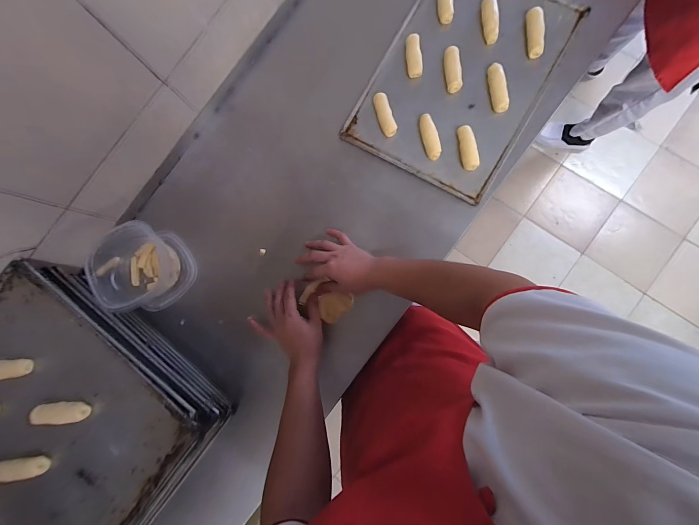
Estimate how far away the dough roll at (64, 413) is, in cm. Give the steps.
Endpoints: (28, 417), (92, 409)
Physical size ≈ 10.2 cm
Apparent size = √((92 - 28)² + (417 - 409)²) = 64 px
Focal length ≈ 300 px
Depth = focal length · physical size / apparent size = 300 · 10.2 / 64 = 47.8 cm
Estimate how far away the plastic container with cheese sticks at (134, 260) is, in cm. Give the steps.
Endpoints: (84, 267), (196, 267)
Physical size ≈ 23.7 cm
Apparent size = 196 - 84 = 112 px
Depth = focal length · physical size / apparent size = 300 · 23.7 / 112 = 63.5 cm
